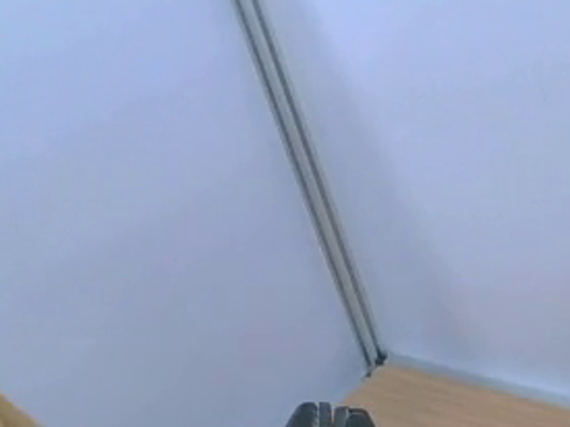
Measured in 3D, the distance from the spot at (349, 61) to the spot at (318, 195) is 0.217m.
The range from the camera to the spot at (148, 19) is 0.979m.
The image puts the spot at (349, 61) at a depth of 0.986m.
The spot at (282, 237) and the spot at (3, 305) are 0.384m apart.
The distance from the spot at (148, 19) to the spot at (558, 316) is 0.586m.
